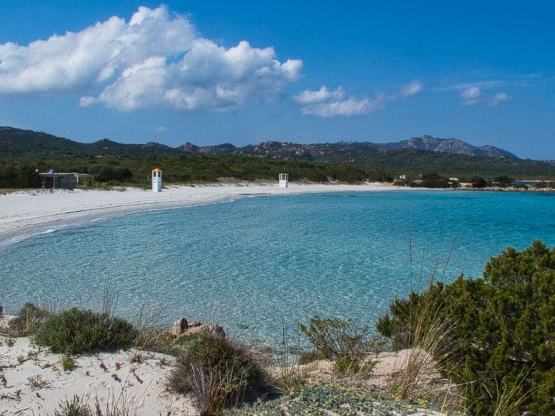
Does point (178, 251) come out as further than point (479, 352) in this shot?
Yes

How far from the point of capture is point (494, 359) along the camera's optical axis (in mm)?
4251

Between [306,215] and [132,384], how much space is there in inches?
1041

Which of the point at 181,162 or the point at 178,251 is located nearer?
the point at 178,251

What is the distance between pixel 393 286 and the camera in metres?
12.6

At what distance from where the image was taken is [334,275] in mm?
13766

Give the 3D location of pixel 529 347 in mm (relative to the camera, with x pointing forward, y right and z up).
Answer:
(4279, 2071, -1162)

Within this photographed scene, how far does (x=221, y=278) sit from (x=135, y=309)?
3410mm

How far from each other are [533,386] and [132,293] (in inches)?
345

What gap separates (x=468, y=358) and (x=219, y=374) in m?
2.09

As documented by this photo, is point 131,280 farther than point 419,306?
Yes

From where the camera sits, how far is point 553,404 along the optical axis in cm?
397

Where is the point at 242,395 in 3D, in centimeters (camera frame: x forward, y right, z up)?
(393, -28, -150)

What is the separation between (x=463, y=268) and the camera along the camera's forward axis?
15.2 m

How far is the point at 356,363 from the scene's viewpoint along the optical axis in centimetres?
498

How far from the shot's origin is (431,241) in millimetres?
21251

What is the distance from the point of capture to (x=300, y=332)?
860 cm

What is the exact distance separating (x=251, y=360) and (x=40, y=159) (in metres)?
69.6

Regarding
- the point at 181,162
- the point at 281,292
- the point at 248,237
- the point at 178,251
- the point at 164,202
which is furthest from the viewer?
the point at 181,162

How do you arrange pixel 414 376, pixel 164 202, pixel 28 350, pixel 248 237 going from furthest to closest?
pixel 164 202 → pixel 248 237 → pixel 28 350 → pixel 414 376

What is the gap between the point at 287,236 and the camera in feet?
70.6

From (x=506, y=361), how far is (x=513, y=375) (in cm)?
14

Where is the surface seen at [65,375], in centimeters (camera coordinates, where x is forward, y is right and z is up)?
(459, -204, -162)
